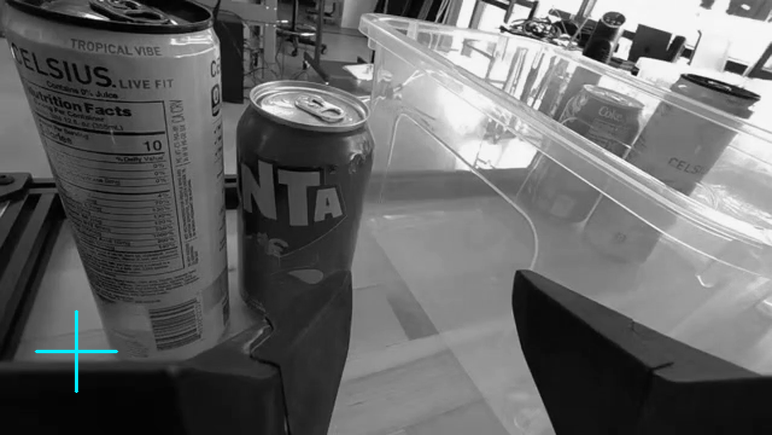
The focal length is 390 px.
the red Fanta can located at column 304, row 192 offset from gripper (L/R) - 4.7 cm to the left
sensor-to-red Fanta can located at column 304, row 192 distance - 16.8 cm
